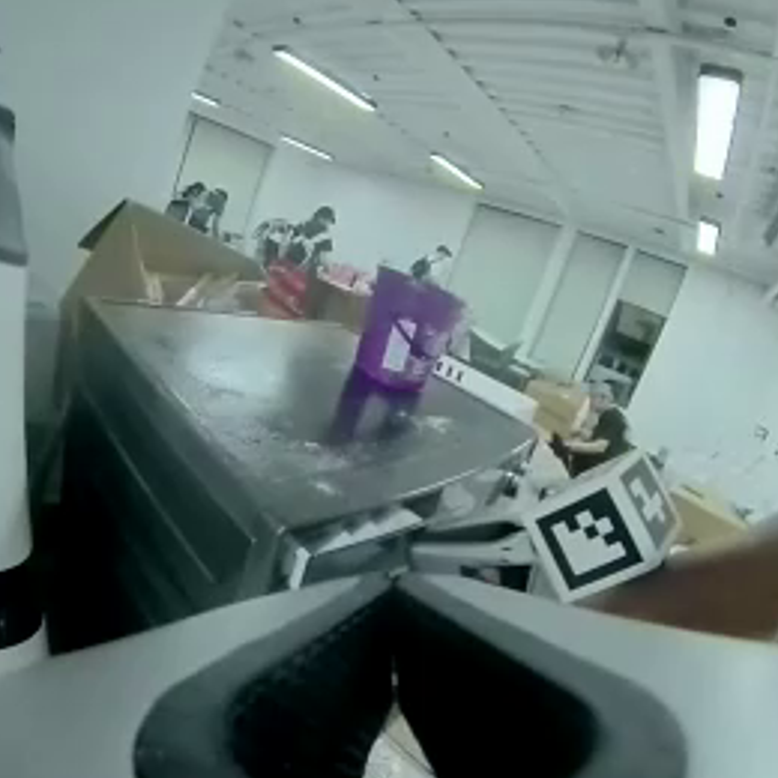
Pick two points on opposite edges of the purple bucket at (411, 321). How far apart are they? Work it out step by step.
Real size ≈ 13.7 cm
Edges: (365, 318), (443, 349)
Size in pixels = √((443 − 365)² + (349 − 318)²) = 84 px
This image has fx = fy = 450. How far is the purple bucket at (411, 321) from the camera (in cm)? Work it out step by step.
Distance from the camera = focal length × real size ÷ size in pixels = 450 × 13.7 ÷ 84 = 73.4 cm
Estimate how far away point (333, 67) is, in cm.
406.6
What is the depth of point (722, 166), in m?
2.219
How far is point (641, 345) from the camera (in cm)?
473.3
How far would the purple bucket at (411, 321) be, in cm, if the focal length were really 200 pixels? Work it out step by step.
Distance from the camera = focal length × real size ÷ size in pixels = 200 × 13.7 ÷ 84 = 32.6 cm
